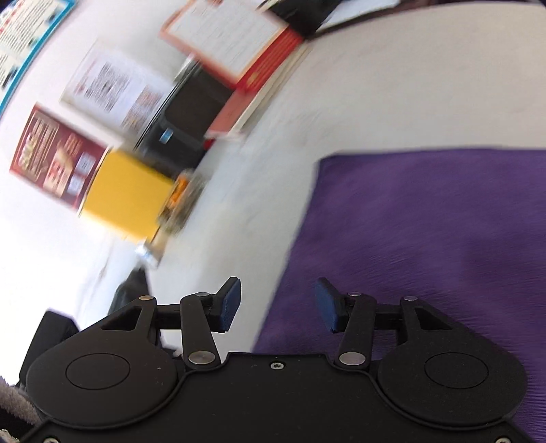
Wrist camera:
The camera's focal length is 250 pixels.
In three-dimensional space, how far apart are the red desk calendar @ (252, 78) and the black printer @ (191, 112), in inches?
7.5 in
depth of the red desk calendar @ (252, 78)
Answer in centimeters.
43.8 cm
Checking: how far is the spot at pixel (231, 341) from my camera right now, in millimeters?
250 mm
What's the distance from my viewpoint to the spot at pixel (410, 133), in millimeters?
197 mm
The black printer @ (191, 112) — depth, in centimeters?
54.6 cm
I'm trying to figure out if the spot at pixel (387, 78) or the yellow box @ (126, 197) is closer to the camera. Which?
The spot at pixel (387, 78)
